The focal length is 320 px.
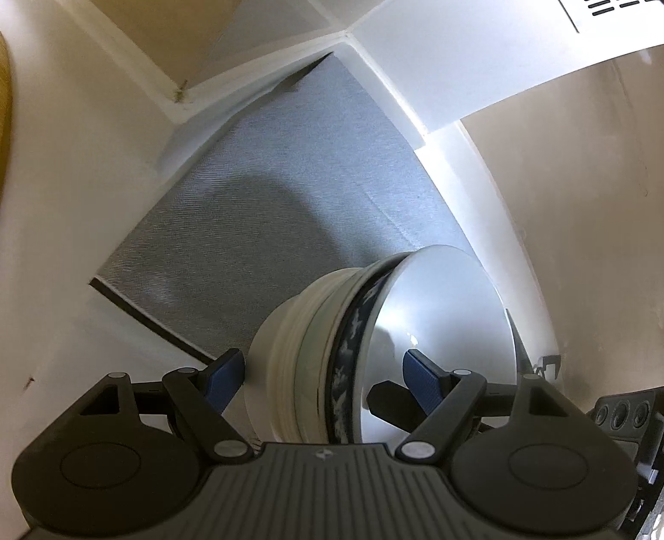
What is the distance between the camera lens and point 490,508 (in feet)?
0.13

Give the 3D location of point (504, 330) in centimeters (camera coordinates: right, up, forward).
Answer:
(10.5, -3.6, 17.1)

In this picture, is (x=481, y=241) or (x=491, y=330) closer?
(x=491, y=330)

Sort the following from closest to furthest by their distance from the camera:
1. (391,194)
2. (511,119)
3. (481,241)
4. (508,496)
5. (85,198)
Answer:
(508,496), (85,198), (391,194), (511,119), (481,241)

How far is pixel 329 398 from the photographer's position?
103 millimetres

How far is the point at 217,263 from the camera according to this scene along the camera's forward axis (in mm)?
176

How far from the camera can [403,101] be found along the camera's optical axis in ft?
0.96

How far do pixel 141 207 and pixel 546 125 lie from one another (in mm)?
492

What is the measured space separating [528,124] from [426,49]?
23.0 centimetres

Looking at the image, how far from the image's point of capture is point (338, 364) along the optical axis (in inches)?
4.15

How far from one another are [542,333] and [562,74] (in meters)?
0.63

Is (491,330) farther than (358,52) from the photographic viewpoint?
No

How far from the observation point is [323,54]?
0.777ft

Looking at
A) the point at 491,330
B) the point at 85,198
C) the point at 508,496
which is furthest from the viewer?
the point at 491,330

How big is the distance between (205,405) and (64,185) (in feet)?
0.47

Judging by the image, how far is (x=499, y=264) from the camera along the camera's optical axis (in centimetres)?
53.4

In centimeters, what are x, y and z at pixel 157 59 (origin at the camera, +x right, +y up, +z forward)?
(-8.2, 10.0, 11.0)

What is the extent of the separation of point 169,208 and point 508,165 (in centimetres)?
47.5

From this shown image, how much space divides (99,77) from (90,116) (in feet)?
0.09

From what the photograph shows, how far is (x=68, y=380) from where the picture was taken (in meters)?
0.11

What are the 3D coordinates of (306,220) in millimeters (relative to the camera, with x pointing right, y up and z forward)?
(-19, 36, 230)

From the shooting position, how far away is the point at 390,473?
0.169 ft

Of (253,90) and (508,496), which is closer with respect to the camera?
(508,496)
